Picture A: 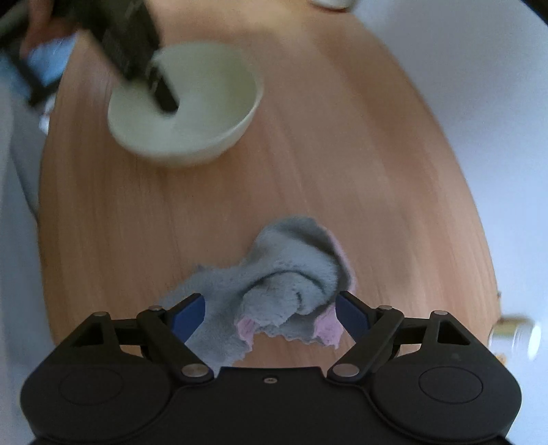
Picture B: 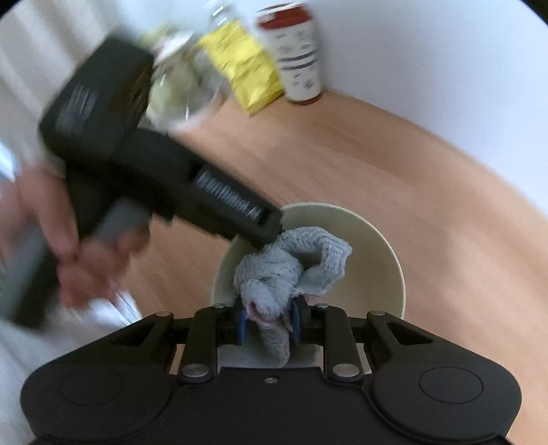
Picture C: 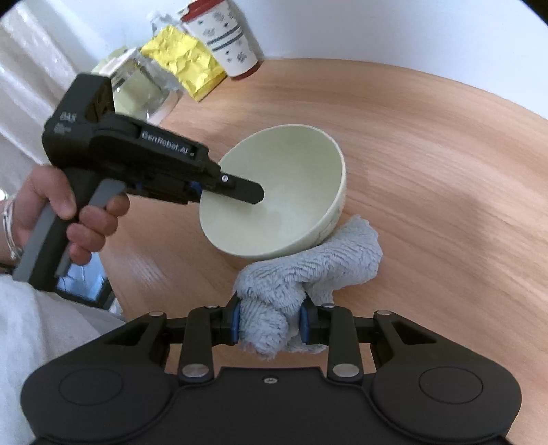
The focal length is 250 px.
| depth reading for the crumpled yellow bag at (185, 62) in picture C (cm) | 38.8 |
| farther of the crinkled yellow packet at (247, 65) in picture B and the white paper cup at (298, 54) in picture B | crinkled yellow packet |
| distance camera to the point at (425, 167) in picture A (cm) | 23.9 |
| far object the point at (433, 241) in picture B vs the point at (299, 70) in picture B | point at (299, 70) in picture B |
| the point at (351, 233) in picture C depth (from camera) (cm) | 14.2 |
